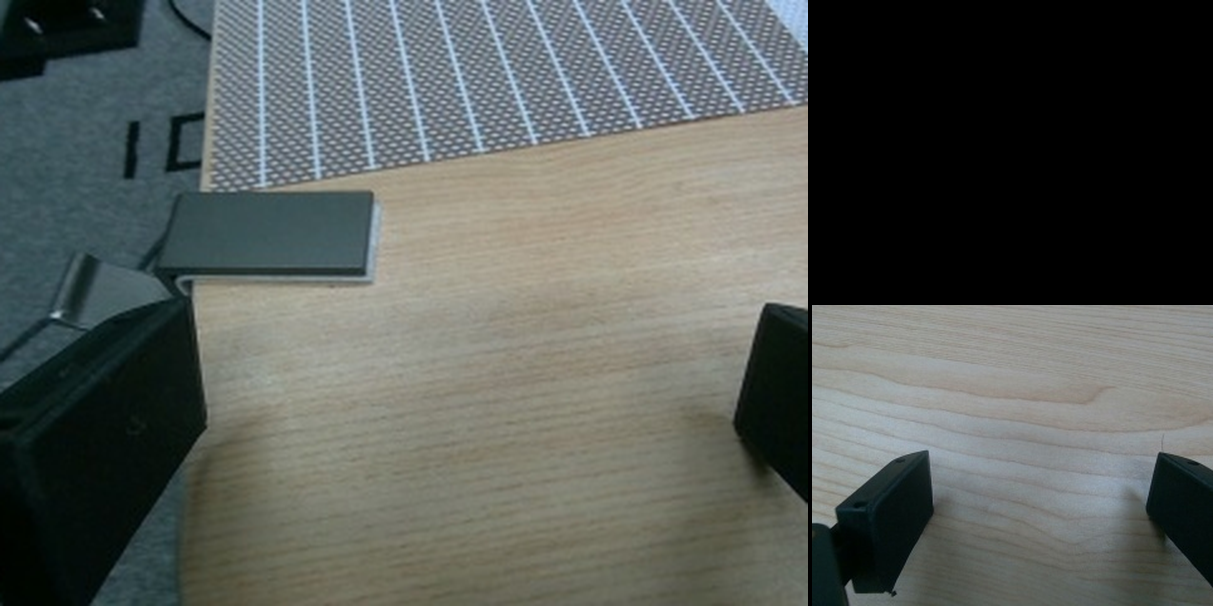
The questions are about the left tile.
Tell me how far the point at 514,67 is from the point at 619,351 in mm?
83

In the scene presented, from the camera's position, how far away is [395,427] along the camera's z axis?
0.323 feet

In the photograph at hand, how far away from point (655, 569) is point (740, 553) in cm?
1.4

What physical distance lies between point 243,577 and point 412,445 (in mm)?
34

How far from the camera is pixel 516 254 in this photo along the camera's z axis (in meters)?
0.114

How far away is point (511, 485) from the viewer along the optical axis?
9.2 cm

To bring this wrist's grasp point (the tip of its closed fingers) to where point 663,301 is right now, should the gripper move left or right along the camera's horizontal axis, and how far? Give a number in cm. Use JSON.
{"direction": "right", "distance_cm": 3.8}

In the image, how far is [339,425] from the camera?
0.099 metres

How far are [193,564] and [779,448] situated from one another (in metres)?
0.092

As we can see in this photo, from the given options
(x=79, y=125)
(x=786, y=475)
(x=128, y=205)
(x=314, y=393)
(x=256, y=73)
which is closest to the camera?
(x=786, y=475)

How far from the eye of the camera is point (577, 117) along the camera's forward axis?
132 millimetres

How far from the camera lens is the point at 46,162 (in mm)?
1039

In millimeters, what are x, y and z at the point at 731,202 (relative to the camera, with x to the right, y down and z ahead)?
(71, -22, 117)

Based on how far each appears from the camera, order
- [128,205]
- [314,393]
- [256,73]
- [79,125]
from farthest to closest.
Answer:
[79,125]
[128,205]
[256,73]
[314,393]

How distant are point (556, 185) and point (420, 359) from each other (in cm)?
5.2

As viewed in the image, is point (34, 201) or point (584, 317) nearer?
point (584, 317)

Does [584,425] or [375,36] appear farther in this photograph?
[375,36]

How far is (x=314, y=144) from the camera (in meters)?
0.134

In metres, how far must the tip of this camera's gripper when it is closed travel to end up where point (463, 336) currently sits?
0.007

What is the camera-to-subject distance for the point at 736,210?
116 mm

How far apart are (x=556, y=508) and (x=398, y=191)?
0.074 m

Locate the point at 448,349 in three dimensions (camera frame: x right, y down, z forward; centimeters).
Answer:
(0.8, 0.9, 10.5)

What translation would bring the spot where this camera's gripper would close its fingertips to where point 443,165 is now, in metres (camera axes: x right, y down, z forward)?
(-0.004, -0.040, 0.014)

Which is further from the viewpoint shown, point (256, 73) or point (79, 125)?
point (79, 125)

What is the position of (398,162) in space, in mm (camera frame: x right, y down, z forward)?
(-1, -33, 129)

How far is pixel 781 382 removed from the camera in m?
0.075

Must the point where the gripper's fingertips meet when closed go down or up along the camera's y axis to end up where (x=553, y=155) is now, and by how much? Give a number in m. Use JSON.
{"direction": "up", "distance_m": 0.042}
